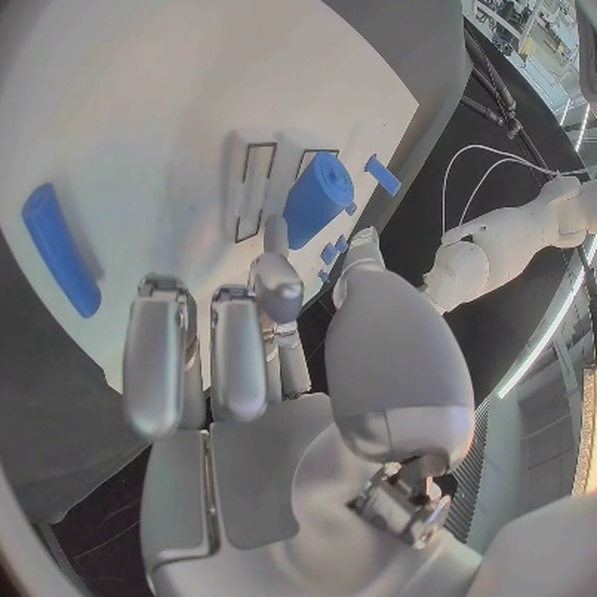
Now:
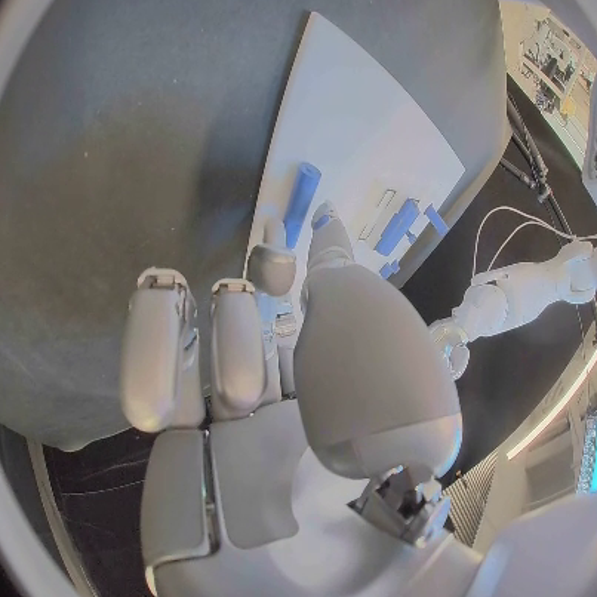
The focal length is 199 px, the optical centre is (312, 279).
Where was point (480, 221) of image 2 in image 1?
[447, 163]
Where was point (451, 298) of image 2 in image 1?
[421, 256]
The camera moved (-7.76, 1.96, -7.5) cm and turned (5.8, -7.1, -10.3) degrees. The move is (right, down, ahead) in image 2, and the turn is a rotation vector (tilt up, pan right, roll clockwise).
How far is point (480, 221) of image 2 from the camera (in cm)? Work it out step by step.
Match in image 1: (447, 163)
Lens distortion: too large to triangulate
Estimated depth ≈ 59.4 cm
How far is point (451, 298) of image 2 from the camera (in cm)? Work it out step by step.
Match in image 1: (421, 256)
Lens distortion: too large to triangulate
Estimated depth ≈ 74.3 cm
